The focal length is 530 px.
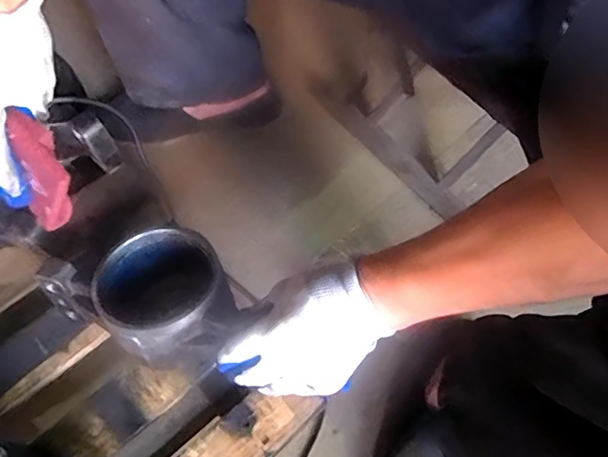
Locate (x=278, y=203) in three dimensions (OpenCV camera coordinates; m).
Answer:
(-0.036, -0.034, 0.739)

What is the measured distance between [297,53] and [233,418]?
536 millimetres

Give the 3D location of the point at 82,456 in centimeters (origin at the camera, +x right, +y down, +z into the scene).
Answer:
(-21.4, 22.0, 50.9)

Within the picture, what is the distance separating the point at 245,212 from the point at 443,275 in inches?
16.55

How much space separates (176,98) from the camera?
65.4cm

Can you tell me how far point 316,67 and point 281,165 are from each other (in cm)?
16.4

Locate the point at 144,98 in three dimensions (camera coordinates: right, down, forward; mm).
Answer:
(-193, -157, 638)

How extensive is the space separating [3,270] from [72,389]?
0.176m

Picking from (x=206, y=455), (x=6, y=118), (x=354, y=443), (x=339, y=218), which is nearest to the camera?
(x=6, y=118)

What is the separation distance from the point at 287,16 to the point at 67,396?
61.4 centimetres

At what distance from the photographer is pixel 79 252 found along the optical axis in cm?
58.2

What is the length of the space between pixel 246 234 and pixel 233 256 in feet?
0.120

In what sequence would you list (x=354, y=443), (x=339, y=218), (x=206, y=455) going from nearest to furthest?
1. (x=206, y=455)
2. (x=354, y=443)
3. (x=339, y=218)

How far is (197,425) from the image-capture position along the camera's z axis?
0.617 m

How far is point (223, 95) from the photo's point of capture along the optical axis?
2.220 feet

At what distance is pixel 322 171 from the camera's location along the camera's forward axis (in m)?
0.755

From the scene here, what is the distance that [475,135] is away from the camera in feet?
2.521

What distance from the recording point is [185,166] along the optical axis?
2.445ft

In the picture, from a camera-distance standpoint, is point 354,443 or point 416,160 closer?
point 354,443

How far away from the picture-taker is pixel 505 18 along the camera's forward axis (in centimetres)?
26.7

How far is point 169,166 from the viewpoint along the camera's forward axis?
0.741 m

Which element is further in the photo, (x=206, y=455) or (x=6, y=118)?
(x=206, y=455)

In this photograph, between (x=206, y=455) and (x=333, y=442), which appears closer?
(x=206, y=455)
